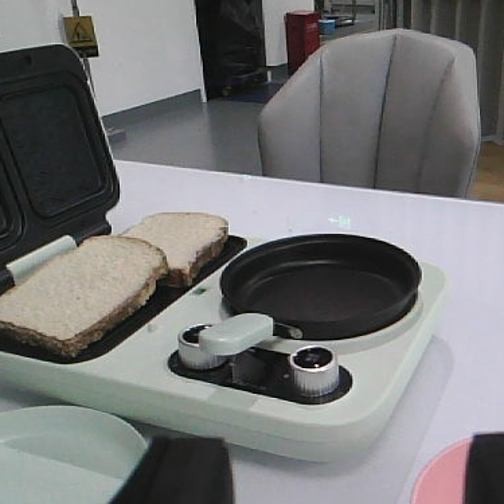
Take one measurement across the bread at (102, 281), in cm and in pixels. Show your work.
True size ≈ 13.4 cm
Endpoints: (15, 339), (154, 247)
Size in pixels = √((154 - 15)² + (339 - 247)²) = 167 px
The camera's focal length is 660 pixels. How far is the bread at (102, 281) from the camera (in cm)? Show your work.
Distance from the camera = focal length × true size / size in pixels = 660 × 13.4 / 167 = 53.0 cm
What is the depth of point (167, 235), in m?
0.63
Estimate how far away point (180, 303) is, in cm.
54.1
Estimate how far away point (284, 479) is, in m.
0.44
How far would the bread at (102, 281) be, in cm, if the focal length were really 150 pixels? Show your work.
Distance from the camera = focal length × true size / size in pixels = 150 × 13.4 / 167 = 12.0 cm
